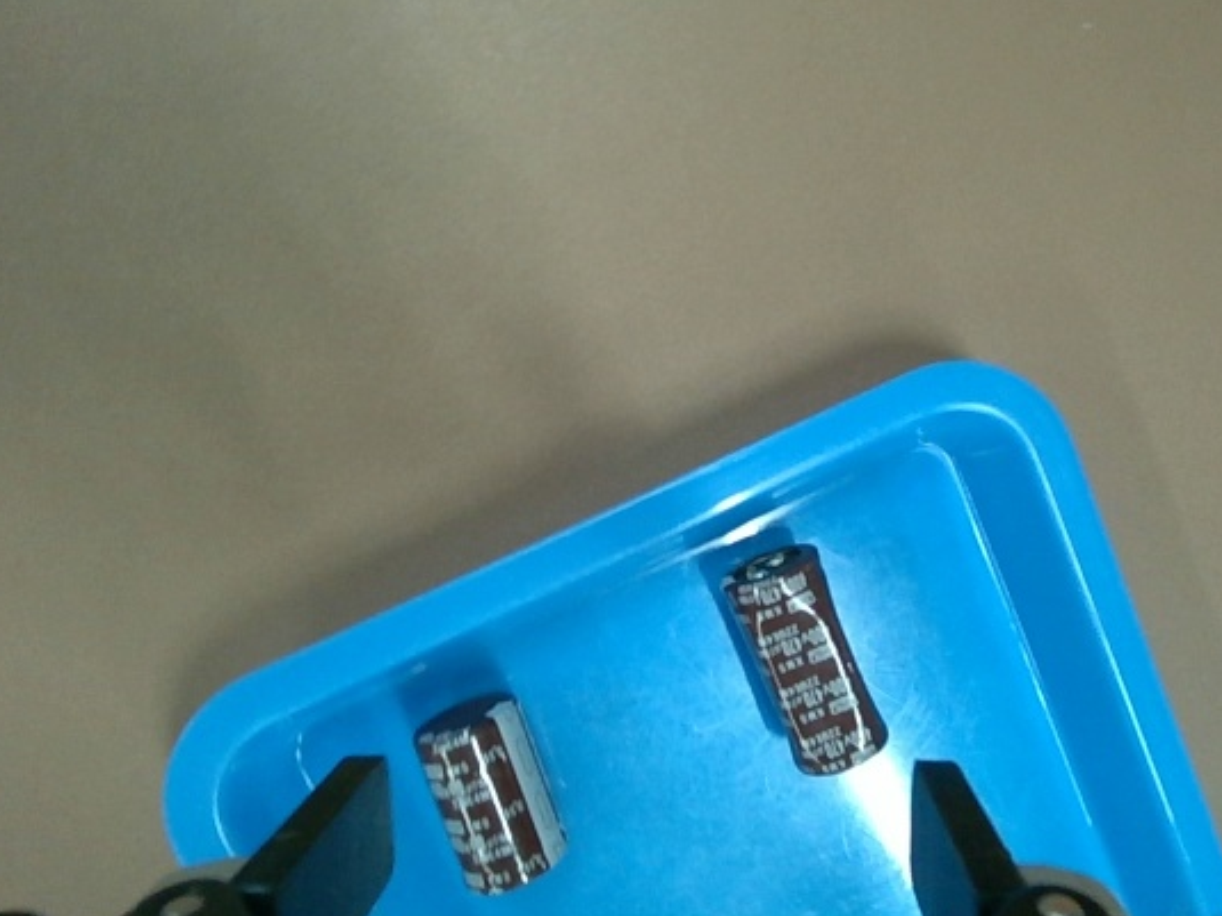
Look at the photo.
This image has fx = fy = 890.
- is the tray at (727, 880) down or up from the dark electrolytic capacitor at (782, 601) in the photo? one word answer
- down
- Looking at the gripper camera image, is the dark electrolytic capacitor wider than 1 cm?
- yes
